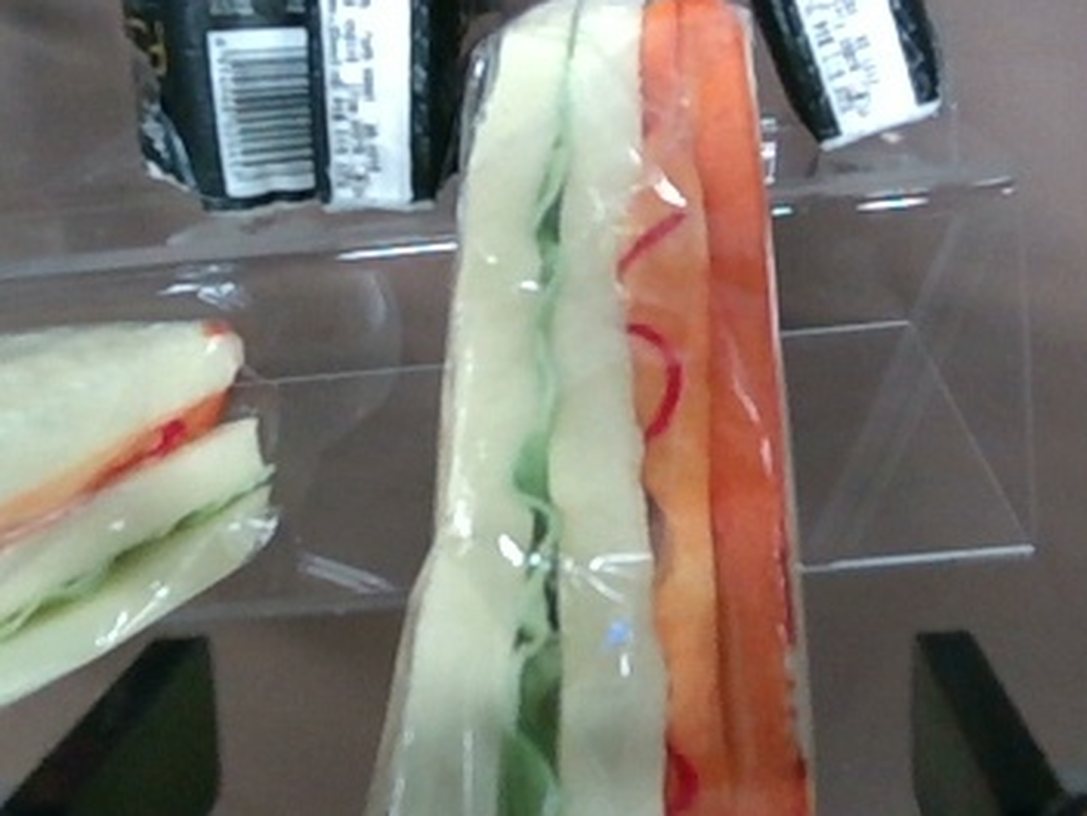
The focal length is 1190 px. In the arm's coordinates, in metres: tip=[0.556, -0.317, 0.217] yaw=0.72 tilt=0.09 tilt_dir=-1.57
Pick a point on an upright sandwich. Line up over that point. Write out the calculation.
Upright sandwich: pixel (606, 514)
Going straight down, the gripper lands at: (575, 645)
Error right in the image ≈ 0.004 m
Error up in the image ≈ 0.017 m
Image right, in the arm's axes = (cos(yaw), sin(yaw)) = (cos(0.72), sin(0.72)) = (0.752, 0.659)
Image up, in the arm's axes = (-sin(yaw), cos(yaw)) = (-0.659, 0.752)
Move = error right × image right + error up × image up = 0.004 × (0.752, 0.659) + 0.017 × (-0.659, 0.752) = (-0.008, 0.015) m
Goal = tip + move = (0.556, -0.317) + (-0.008, 0.015) = (0.548, -0.302) m
Distance to move = √((-0.008)² + 0.015²) = 0.017 m
Already lined up (within 0.02 m)? 0.017 < 0.02, so yes
